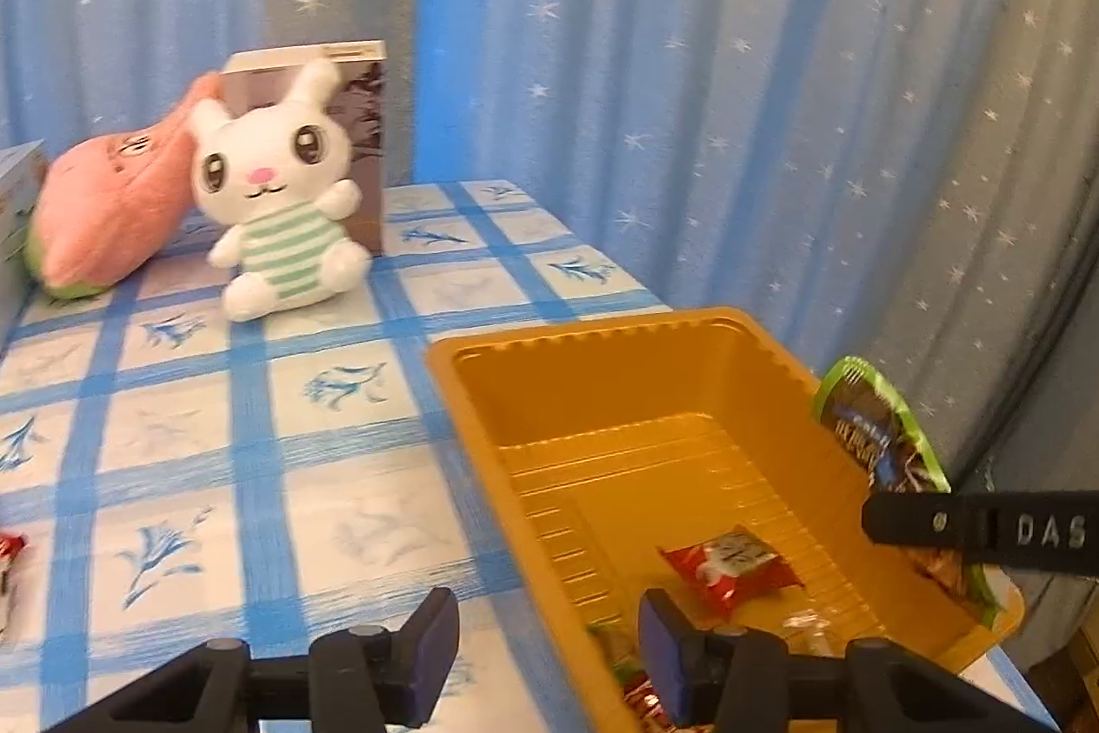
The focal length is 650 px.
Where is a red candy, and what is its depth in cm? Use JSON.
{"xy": [730, 569], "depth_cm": 29.7}
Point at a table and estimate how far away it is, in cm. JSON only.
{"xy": [239, 452], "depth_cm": 35.8}
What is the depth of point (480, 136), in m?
0.735
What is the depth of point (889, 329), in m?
1.068
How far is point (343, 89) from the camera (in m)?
0.448
